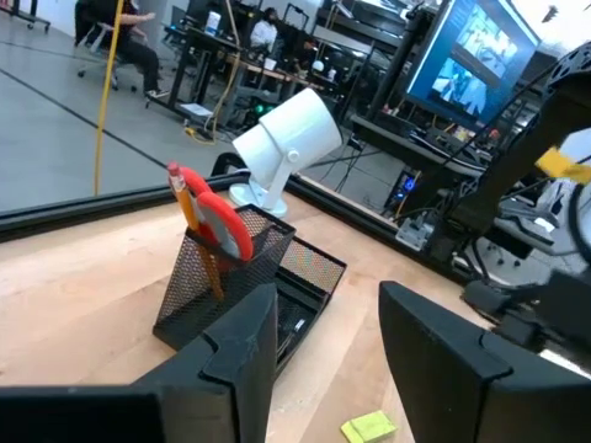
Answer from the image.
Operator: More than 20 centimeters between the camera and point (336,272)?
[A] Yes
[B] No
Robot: A
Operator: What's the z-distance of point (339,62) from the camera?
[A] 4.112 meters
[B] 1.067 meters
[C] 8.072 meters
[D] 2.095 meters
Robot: A
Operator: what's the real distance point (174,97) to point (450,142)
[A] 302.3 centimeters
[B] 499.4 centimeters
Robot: A
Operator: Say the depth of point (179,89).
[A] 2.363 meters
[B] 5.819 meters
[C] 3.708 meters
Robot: C
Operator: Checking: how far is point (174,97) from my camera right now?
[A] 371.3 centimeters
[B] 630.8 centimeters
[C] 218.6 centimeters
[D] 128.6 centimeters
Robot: A
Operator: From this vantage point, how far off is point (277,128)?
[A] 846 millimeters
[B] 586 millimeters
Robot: B
